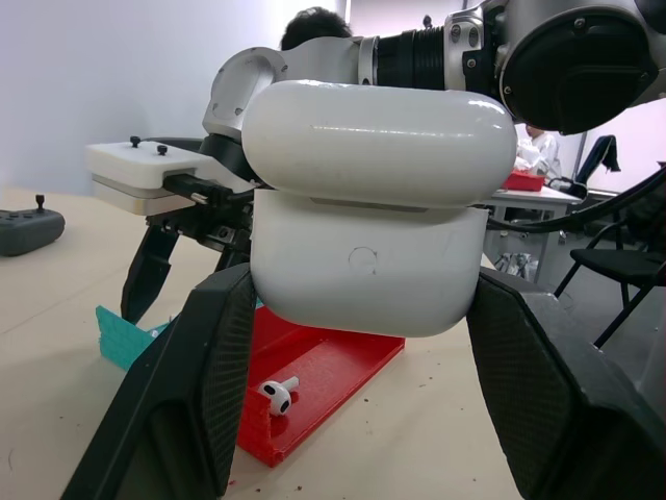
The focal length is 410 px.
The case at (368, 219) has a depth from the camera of 8.6 centimeters.
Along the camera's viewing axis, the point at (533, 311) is 7.1 centimeters out.
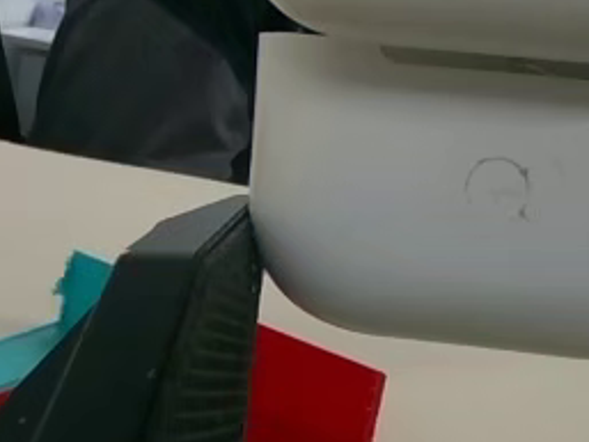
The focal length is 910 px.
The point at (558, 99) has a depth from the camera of 8.2 centimeters.
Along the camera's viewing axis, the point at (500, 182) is 8.5 centimeters out.
